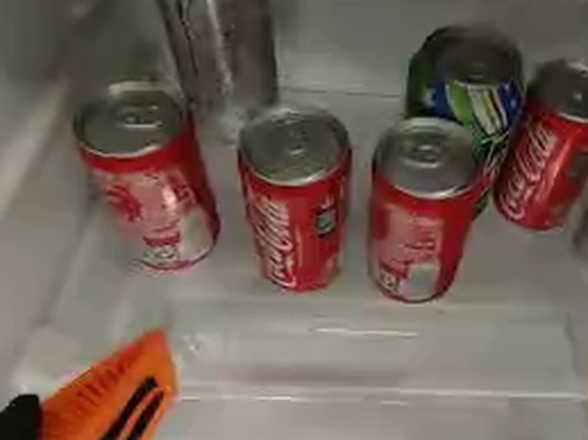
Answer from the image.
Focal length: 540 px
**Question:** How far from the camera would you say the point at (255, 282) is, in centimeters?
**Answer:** Roughly 34 cm

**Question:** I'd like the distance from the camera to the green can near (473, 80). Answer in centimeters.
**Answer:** Roughly 28 cm

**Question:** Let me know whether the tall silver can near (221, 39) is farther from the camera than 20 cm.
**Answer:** Yes

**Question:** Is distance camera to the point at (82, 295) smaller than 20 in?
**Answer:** Yes

